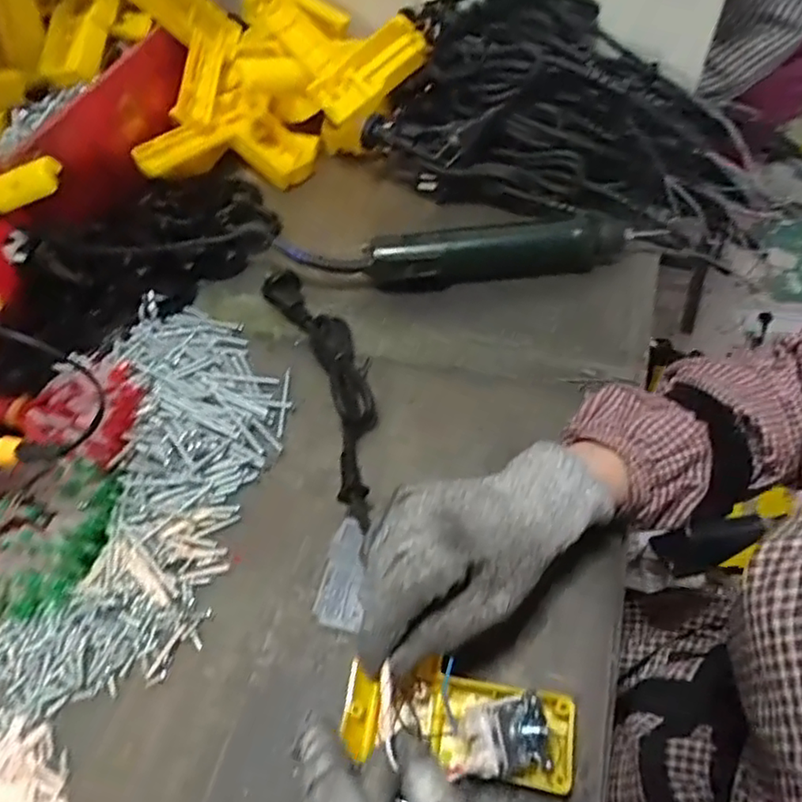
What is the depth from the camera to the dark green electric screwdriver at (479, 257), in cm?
53.6
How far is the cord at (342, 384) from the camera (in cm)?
46.6
